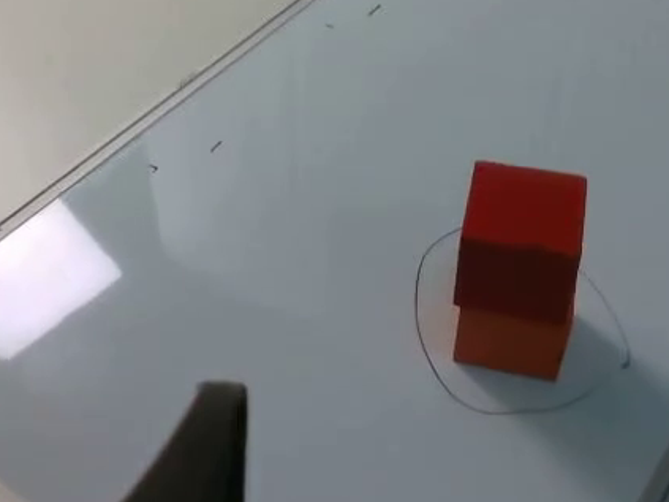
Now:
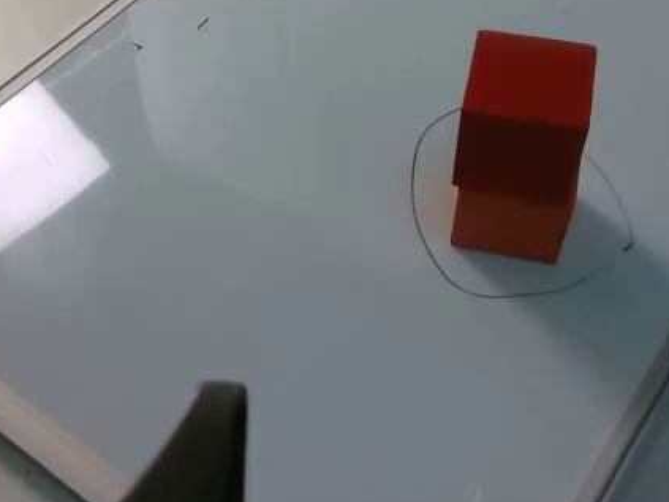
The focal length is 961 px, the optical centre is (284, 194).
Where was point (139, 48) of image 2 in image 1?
[155, 169]
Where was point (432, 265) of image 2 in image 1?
[435, 381]
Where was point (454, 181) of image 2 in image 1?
[455, 301]
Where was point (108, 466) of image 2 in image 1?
out of view
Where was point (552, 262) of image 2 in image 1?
[552, 379]
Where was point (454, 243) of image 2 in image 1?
[457, 359]
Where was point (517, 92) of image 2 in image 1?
[512, 216]
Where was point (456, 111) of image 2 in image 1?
[456, 232]
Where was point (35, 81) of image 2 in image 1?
[56, 200]
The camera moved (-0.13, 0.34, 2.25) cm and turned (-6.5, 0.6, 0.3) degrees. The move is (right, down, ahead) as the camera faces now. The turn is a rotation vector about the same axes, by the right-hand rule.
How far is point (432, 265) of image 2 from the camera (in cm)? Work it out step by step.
Match in image 1: (435, 381)
Lens distortion: small
Corrected for the turn = (435, 381) rotated by (6.5, -0.6, -0.3) degrees = (423, 269)
Disparity in x = 423 - 432 = -9 px, too small to triangulate
Depth ≈ 45.7 cm
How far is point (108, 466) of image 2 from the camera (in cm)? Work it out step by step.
Match in image 1: out of view, so can't triangulate
Depth ≈ 40.1 cm
